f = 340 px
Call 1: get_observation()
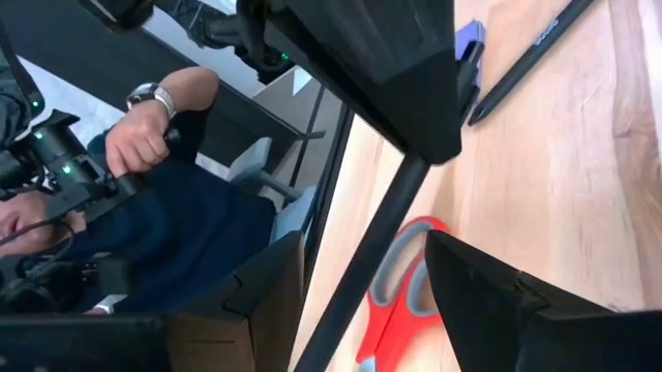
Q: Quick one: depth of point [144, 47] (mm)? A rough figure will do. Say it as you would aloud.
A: One thousand six hundred eighty-six millimetres
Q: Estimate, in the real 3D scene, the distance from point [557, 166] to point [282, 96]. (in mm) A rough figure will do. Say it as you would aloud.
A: Two thousand eight hundred seventy-nine millimetres
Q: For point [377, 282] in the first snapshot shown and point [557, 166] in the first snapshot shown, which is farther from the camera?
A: Point [377, 282] in the first snapshot shown
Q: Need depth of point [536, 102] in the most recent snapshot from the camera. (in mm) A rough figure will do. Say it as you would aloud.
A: Two hundred six millimetres
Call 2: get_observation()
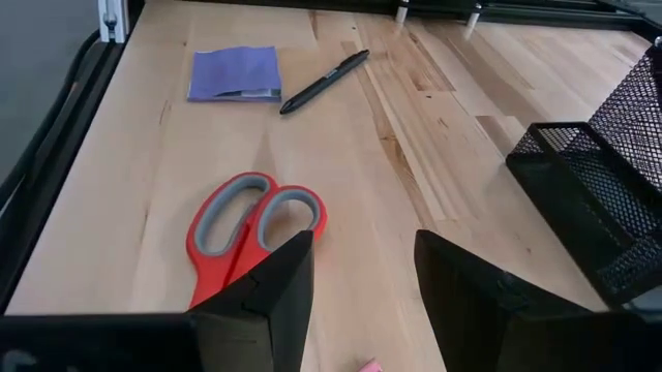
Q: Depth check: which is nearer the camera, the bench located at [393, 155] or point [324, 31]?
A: The bench located at [393, 155]
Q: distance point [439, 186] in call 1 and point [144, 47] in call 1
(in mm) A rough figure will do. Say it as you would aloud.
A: One thousand nine hundred thirty millimetres
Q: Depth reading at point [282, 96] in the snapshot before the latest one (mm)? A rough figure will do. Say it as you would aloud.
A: Two thousand eight hundred ninety-three millimetres
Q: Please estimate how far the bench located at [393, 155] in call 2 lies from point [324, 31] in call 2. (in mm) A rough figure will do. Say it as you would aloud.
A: Two hundred nine millimetres
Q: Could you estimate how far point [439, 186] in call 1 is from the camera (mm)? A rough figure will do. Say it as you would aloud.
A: Two hundred thirty-three millimetres
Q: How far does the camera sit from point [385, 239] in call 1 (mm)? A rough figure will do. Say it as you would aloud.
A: One hundred thirteen millimetres
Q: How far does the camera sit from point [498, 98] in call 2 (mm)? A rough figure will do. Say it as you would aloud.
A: Three hundred forty-two millimetres
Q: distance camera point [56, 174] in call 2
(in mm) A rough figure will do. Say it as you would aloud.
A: Two hundred four millimetres
